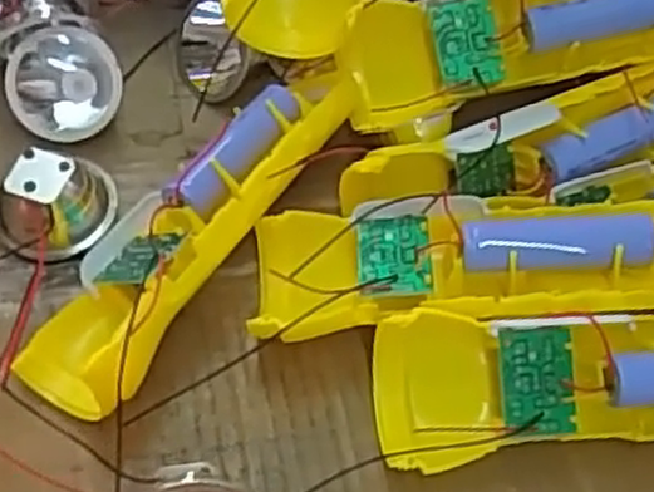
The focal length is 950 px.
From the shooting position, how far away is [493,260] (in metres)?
0.316

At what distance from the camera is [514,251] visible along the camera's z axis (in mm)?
312

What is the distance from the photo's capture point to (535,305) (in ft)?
1.017

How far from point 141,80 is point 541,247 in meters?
0.187

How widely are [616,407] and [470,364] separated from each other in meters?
0.050

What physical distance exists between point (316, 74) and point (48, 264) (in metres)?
0.130

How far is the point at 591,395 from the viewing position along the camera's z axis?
305 millimetres

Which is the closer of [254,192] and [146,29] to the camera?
[254,192]

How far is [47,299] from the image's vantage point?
1.134ft

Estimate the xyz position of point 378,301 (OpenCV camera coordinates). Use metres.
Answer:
(0.017, 0.019, 0.319)

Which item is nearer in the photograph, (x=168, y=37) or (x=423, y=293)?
(x=423, y=293)

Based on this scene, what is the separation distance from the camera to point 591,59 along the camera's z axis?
36.0cm

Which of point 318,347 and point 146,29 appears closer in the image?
point 318,347

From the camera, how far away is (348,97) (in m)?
0.366

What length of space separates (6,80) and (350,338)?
167 mm

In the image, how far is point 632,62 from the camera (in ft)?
1.187

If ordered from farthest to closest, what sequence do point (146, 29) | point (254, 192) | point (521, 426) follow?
1. point (146, 29)
2. point (254, 192)
3. point (521, 426)

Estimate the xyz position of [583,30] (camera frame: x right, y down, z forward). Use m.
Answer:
(0.098, -0.082, 0.358)

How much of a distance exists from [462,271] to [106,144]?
0.511ft

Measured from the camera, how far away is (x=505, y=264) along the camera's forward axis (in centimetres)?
31.6

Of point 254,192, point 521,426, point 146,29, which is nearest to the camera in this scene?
point 521,426

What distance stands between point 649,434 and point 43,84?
9.81 inches

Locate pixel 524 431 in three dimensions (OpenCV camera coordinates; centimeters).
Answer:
(6.3, 5.9, 30.6)
